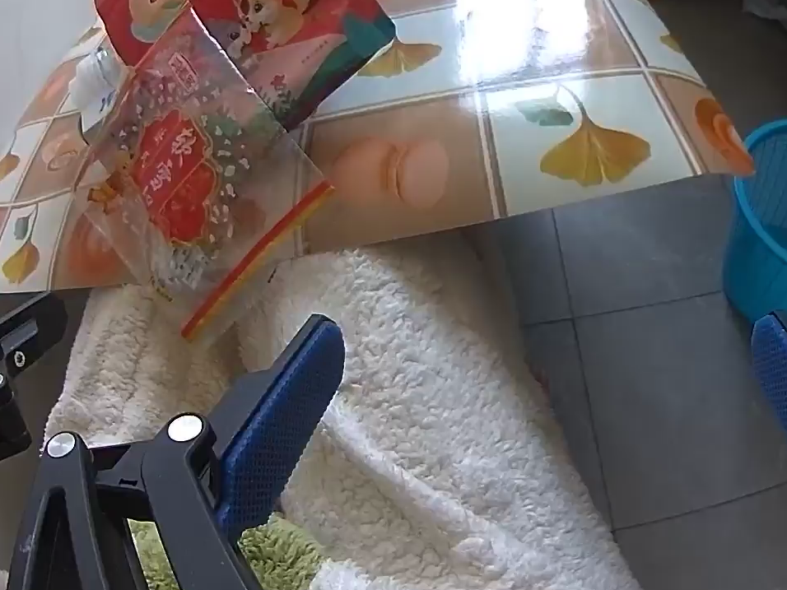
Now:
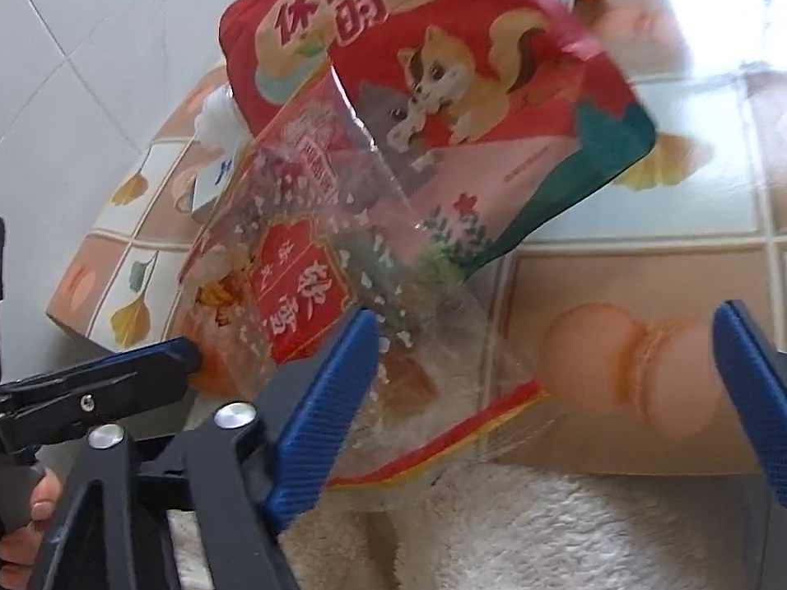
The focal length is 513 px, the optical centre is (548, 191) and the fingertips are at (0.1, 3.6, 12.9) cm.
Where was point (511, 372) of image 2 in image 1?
[313, 174]
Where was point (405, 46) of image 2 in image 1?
out of view
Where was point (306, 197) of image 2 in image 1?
[174, 96]
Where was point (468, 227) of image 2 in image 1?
[280, 93]
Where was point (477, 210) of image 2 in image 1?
[285, 82]
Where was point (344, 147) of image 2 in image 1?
[200, 58]
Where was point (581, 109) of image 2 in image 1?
[347, 18]
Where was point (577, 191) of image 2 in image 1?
[345, 65]
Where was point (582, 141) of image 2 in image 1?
[348, 36]
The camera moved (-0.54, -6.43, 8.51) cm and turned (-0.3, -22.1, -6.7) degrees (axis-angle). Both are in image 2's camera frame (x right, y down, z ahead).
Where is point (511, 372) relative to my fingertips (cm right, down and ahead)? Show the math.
In image 1: (313, 174)
Lens distortion: large, but it mostly cancels out here
With the camera's turn undone = (313, 174) rotated by (0.3, 22.1, 6.7) degrees = (528, 159)
Disparity in y = 159 - 372 = -213 px
Pixels from centre = 159 - 191 = -32 px
Depth = (focal length * move down - pixels from centre * move ahead) / disparity = (513 * (-6.43) - (-32) * 8.51) / (-213) = (-3298.59 - (-272.32)) / (-213) = -3026.27 / (-213) = 14.2 cm
Right of the camera ≈ -1.1 cm
Down from the camera ≈ 5.2 cm
From the fingertips = (right, down, depth) - fingertips = (-1.1, 5.2, 14.2) - (0.1, 3.6, 12.9) = (-1.2, 1.6, 1.3) cm
Between the fingers? no
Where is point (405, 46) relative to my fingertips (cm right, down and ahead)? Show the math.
In image 1: out of view, so can't triangulate
Depth ≈ 17.3 cm
Right of the camera ≈ -5.1 cm
Down from the camera ≈ -5.2 cm
From the fingertips = (right, down, depth) - fingertips = (-5.1, -5.2, 17.3) - (0.1, 3.6, 12.9) = (-5.2, -8.8, 4.4) cm
Between the fingers? no
